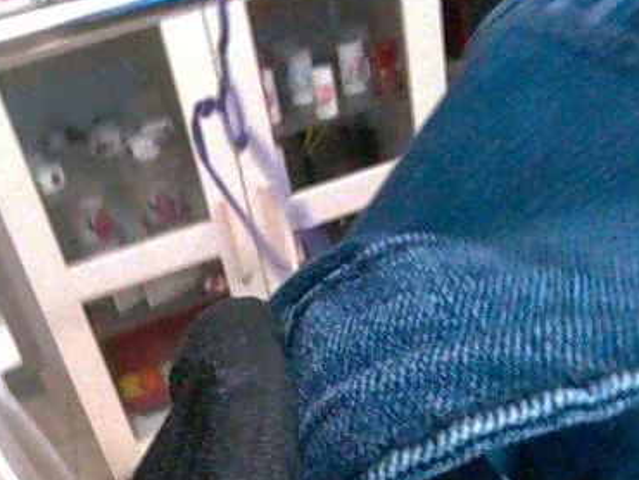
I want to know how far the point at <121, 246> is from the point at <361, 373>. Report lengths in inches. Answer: Straight line: 41.7in.
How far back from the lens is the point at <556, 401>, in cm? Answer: The camera is 6.3cm from the point at <556, 401>.
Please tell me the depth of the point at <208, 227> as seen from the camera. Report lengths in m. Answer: The point at <208, 227> sits about 1.086m away.
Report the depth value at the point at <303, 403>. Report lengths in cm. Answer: 6.9cm or so.
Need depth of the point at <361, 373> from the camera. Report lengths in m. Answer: Roughly 0.070m from the viewpoint.
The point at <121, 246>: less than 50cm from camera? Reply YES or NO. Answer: NO
